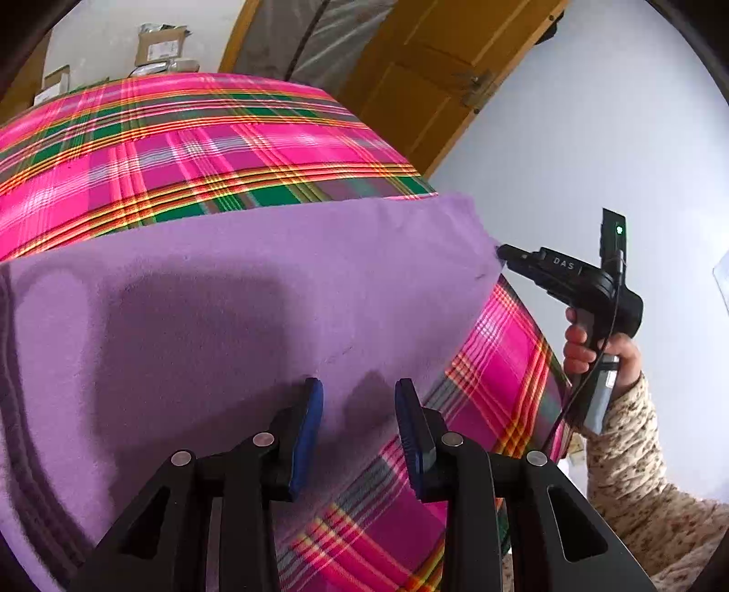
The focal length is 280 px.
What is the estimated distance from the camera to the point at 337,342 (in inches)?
5.78

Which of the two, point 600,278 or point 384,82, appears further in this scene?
point 384,82

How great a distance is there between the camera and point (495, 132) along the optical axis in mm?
820

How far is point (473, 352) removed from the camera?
0.202 m

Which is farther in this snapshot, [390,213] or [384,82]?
[384,82]

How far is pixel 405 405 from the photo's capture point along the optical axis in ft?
0.334

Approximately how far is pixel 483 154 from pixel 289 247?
1057 mm

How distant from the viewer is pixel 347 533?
97 millimetres

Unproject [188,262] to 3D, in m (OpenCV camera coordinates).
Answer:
(-0.089, -0.025, 0.122)

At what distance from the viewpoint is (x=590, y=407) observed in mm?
192

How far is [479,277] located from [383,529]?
226 mm

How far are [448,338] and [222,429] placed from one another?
152mm

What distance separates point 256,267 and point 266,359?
0.170ft

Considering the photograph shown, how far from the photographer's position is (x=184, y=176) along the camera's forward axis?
0.167 metres

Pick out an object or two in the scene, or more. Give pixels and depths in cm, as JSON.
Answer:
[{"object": "pink plaid bed cover", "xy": [191, 150], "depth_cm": 18.6}, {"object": "purple garment", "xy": [237, 300], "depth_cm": 13.0}]

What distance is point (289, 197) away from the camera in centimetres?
20.5

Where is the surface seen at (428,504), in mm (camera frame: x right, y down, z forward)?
(35, 102, 120)

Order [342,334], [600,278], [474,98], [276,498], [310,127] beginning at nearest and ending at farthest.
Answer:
[276,498], [342,334], [600,278], [310,127], [474,98]
